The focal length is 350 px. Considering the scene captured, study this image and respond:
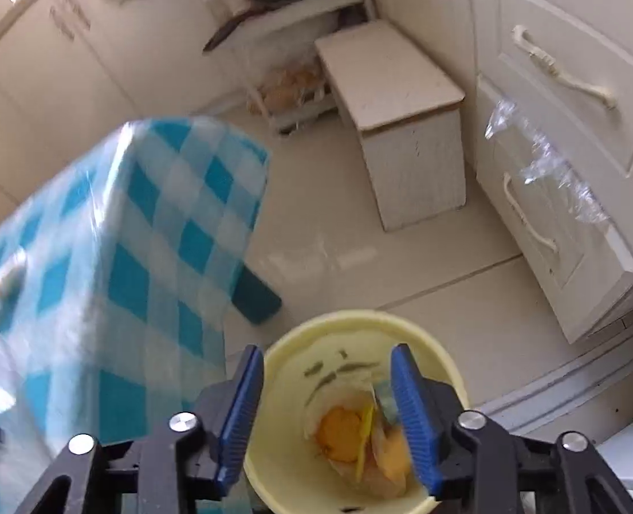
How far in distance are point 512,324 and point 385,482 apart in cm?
32.4

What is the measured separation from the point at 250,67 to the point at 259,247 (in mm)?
453

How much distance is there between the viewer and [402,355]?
0.106 metres

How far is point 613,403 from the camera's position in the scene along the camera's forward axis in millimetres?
378

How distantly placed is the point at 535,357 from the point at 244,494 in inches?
18.49

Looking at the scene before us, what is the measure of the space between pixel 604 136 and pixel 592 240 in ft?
0.380

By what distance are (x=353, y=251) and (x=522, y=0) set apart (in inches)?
20.69

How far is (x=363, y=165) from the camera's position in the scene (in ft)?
2.565

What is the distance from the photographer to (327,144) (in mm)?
855

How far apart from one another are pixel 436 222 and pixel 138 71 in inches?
37.13

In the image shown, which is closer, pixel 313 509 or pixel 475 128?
pixel 313 509

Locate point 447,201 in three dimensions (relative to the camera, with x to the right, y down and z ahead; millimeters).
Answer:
(249, -106, 636)

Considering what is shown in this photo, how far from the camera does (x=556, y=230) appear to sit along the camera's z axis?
1.132ft

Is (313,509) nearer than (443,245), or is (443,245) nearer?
(313,509)

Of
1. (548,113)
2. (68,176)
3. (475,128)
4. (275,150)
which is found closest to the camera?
(548,113)

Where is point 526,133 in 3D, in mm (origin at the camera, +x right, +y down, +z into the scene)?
(239, -144, 336)

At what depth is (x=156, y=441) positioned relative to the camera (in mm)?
65

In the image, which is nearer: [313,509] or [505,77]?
[313,509]

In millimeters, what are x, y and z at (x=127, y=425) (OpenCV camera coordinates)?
(-143, 124, 215)

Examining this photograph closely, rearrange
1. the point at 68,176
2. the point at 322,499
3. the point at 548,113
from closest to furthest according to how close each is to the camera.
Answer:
the point at 548,113
the point at 322,499
the point at 68,176

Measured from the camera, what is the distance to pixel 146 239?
325 millimetres

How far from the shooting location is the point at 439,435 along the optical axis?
6.9 cm

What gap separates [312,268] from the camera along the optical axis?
0.688m
